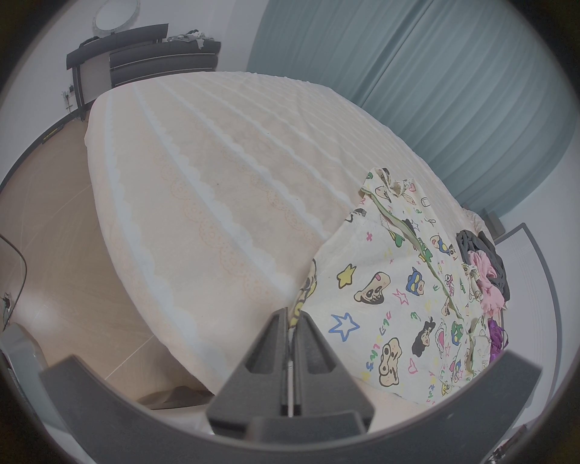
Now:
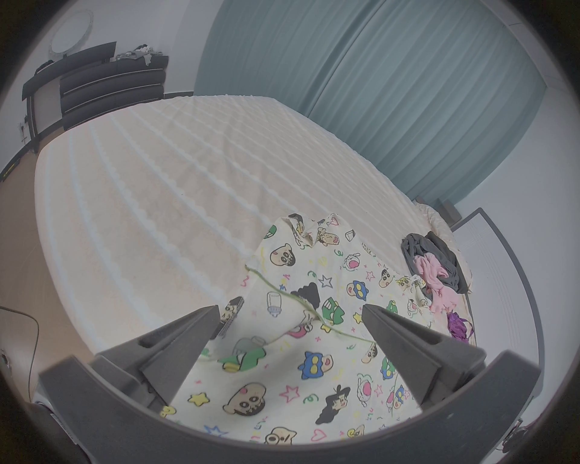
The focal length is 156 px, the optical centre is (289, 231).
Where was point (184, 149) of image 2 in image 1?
[261, 104]
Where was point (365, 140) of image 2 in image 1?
[418, 137]
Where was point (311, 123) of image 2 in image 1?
[366, 113]
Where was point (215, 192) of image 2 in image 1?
[300, 139]
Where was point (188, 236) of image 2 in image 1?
[280, 165]
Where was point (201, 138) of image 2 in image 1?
[275, 100]
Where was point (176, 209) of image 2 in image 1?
[264, 142]
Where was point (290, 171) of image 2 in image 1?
[360, 143]
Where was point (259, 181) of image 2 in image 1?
[336, 142]
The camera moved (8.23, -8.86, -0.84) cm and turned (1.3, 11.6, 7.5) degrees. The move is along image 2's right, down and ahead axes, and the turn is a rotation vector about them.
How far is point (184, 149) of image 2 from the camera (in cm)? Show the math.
Same point in image 1: (261, 104)
Lens distortion: too large to triangulate
Depth by eye ≈ 30.0 cm
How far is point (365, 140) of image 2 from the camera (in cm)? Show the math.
Same point in image 1: (418, 137)
Lens distortion: too large to triangulate
Depth by eye ≈ 121.1 cm
